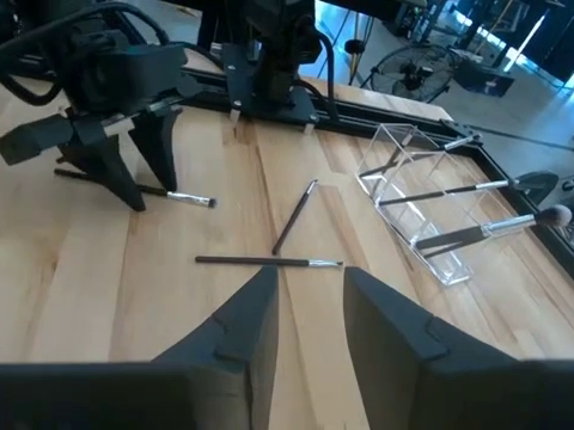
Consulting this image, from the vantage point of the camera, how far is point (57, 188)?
342 mm

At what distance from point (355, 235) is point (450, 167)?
276mm

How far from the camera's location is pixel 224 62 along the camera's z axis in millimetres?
575

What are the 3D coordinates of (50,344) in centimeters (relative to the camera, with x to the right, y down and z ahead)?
(-15.4, 8.5, 24.7)

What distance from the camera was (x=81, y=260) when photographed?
0.298m

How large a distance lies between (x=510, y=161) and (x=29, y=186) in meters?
3.240

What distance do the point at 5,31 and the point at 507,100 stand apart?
4.686 metres

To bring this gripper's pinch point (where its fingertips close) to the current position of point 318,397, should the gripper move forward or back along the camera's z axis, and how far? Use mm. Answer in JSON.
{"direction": "forward", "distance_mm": 170}

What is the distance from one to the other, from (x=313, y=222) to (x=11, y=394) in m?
0.385

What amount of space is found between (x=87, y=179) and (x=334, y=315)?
0.849 feet

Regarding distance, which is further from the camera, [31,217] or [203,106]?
[203,106]

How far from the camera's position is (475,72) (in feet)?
12.613

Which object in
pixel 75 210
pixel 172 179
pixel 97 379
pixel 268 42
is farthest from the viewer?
pixel 268 42

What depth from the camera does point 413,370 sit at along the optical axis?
65 mm

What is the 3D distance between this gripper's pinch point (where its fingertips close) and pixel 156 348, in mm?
200

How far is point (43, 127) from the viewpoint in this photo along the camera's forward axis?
0.912 feet

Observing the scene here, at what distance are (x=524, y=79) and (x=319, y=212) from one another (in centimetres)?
549.0

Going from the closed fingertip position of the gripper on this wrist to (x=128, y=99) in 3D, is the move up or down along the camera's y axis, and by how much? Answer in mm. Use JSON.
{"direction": "up", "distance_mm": 109}

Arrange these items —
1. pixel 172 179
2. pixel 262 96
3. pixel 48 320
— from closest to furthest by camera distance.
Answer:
pixel 48 320, pixel 172 179, pixel 262 96

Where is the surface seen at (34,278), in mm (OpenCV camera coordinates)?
(-184, 46, 274)

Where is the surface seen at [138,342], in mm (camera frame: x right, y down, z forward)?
(-104, 89, 266)

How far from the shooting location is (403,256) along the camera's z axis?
422mm

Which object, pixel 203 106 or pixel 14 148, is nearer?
pixel 14 148

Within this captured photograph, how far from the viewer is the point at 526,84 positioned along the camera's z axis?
15.540 ft

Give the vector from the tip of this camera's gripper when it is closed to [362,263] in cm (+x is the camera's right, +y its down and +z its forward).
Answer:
(6.9, 3.0, 28.6)

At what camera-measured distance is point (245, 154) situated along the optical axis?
0.469 metres

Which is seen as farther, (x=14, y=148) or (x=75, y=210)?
(x=75, y=210)
